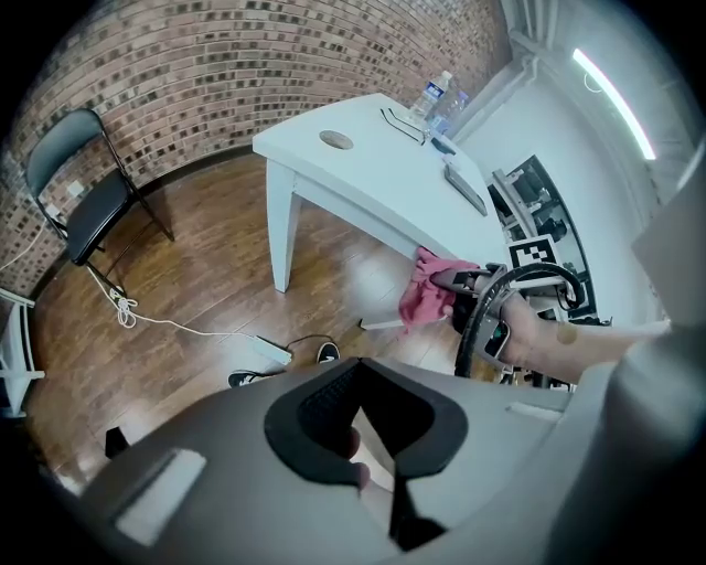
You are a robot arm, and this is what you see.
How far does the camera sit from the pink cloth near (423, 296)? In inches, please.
That's 11.1 in.

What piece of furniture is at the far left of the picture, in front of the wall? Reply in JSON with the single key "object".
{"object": "black folding chair"}

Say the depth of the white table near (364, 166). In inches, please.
I'd estimate 8.8 in.

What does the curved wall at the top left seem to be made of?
It seems to be made of bricks.

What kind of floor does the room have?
Brown wood-look flooring

